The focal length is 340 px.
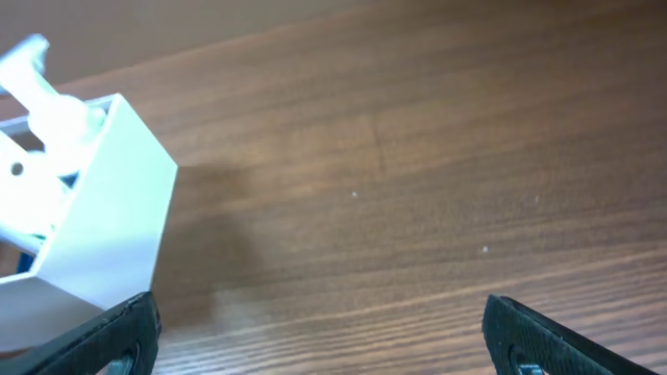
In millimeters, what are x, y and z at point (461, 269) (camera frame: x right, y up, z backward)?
(100, -63, -257)

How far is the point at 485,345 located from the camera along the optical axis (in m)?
0.222

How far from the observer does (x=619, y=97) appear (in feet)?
1.104

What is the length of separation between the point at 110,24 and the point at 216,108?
0.872 feet

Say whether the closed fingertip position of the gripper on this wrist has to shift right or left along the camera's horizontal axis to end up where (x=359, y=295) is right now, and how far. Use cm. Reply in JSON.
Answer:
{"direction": "right", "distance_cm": 2.2}

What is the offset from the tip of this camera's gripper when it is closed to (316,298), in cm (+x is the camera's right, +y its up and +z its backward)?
(-1.1, -5.3, -16.9)

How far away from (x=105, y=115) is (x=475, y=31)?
0.455 m

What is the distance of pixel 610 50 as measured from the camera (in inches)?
15.13

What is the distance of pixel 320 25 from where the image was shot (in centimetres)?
55.4

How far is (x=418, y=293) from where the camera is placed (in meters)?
0.251

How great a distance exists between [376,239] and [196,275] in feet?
0.528

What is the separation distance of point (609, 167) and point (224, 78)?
47.5cm

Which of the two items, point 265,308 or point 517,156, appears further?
point 517,156

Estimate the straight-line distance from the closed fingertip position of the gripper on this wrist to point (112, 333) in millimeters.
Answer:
52

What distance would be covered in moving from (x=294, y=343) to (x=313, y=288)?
0.141ft

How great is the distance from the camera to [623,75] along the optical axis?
1.164ft

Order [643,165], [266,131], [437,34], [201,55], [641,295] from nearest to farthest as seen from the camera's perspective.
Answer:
1. [641,295]
2. [643,165]
3. [266,131]
4. [437,34]
5. [201,55]

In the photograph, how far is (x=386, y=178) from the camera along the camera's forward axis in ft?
1.070

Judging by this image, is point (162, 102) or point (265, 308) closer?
point (265, 308)

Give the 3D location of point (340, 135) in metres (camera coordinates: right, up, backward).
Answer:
(0.011, 0.056, -0.376)

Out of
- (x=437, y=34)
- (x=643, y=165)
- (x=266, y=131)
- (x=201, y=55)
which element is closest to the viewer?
(x=643, y=165)

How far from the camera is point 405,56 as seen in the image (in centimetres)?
45.1

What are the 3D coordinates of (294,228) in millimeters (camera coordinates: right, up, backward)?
(-33, -39, -308)

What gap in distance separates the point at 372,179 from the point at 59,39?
577 millimetres

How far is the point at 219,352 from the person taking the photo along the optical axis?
25.1 cm

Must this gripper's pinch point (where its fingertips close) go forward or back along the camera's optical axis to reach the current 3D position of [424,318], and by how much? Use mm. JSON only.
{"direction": "forward", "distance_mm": 145}

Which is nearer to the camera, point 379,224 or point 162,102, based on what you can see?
point 379,224
